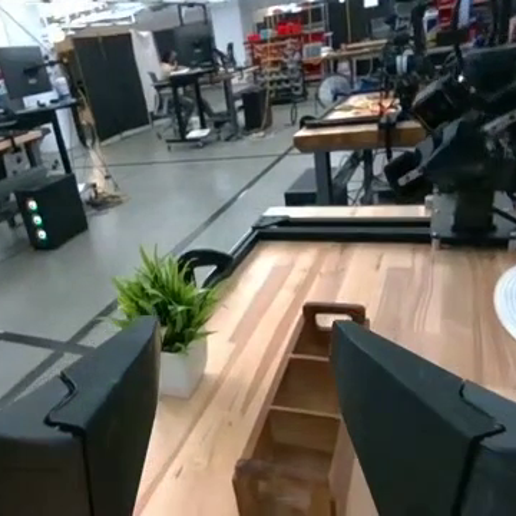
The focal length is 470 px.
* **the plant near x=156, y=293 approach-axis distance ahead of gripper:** 34 centimetres.
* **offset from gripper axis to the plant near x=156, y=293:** Left by 7 centimetres, down by 13 centimetres.
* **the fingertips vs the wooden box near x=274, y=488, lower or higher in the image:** Higher.
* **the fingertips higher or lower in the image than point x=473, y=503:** Higher.
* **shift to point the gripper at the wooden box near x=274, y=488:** Right by 3 centimetres, down by 22 centimetres.
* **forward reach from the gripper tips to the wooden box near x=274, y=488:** 17 centimetres.
